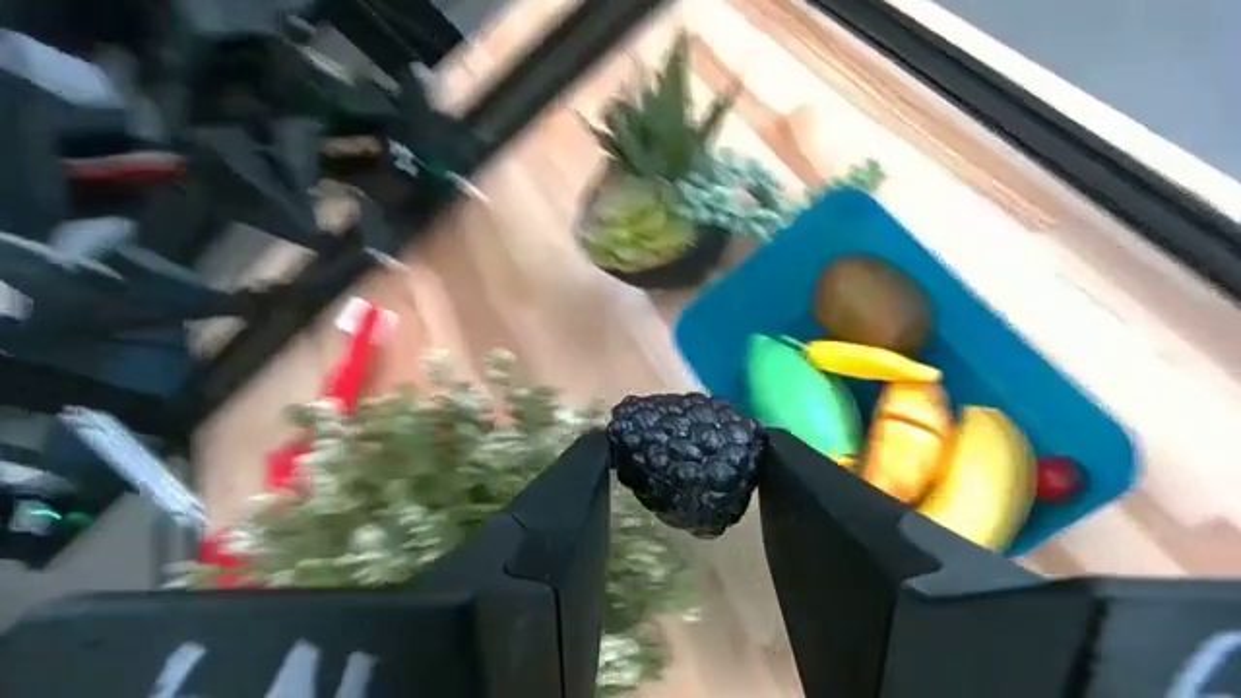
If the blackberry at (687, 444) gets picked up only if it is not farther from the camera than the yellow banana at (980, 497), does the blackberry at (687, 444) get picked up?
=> Yes.
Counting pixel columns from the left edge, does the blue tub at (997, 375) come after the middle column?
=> Yes.
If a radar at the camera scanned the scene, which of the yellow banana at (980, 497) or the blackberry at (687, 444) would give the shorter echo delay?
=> The blackberry.
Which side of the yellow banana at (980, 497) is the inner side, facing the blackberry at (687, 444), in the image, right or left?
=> Left.
